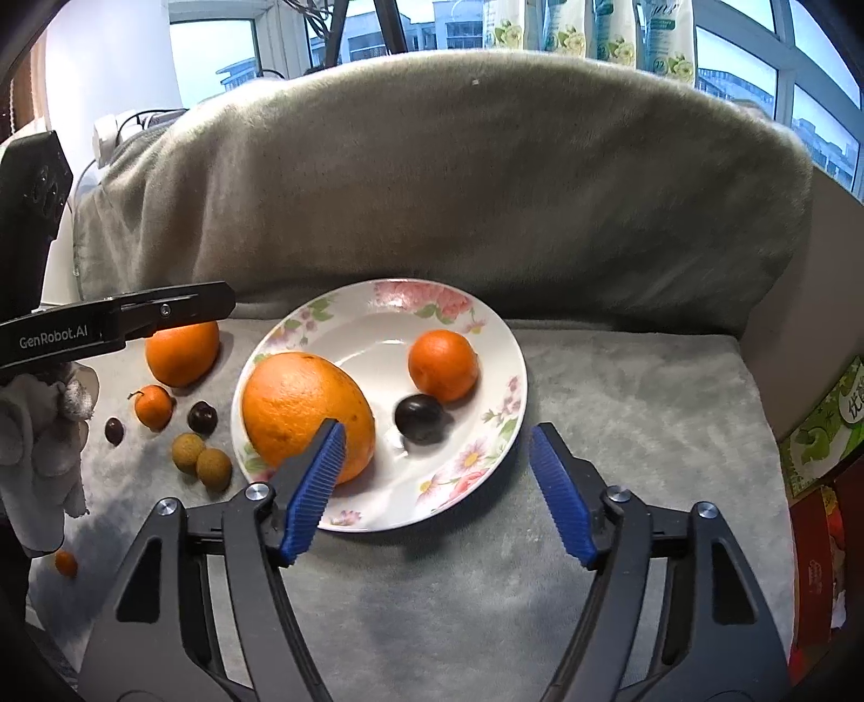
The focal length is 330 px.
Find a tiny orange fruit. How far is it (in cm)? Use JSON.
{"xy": [442, 359], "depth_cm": 17.9}
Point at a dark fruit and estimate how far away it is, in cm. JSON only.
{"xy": [421, 418], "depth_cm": 16.5}
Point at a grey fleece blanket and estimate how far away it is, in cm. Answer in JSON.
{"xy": [616, 196], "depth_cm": 16.8}
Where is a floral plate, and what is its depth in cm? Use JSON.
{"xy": [364, 328], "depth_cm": 23.8}
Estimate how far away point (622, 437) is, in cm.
16.9
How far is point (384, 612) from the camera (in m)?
0.12
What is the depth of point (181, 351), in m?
0.20
